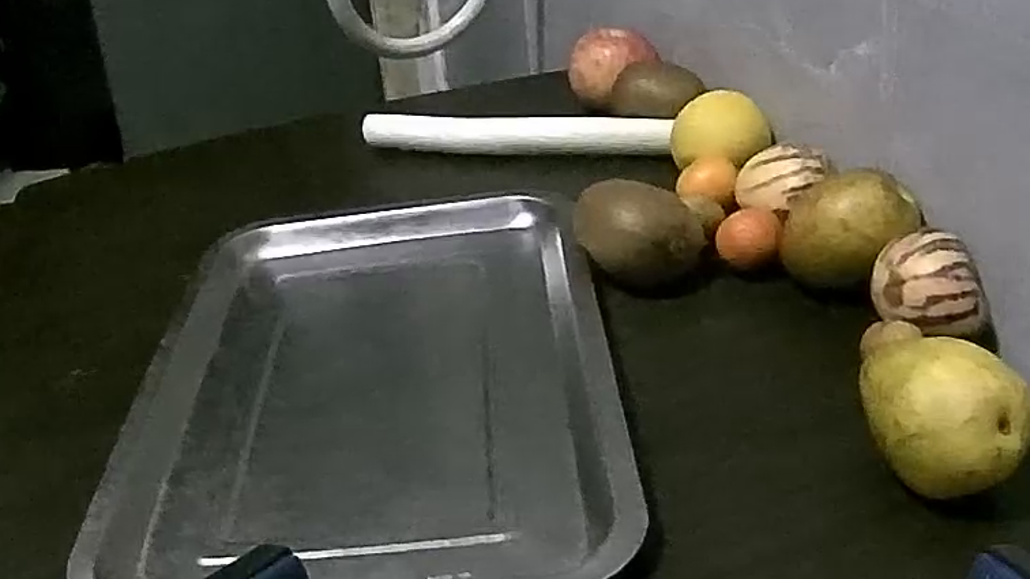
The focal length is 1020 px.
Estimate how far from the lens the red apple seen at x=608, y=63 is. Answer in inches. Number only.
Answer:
26.6
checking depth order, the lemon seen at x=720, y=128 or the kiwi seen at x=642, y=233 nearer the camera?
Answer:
kiwi
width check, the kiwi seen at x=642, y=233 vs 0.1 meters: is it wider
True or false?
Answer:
False.
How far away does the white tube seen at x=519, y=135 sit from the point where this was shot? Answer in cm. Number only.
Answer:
62.9
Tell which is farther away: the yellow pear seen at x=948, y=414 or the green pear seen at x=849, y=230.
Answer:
green pear
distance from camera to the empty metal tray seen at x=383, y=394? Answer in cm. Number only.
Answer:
42.3
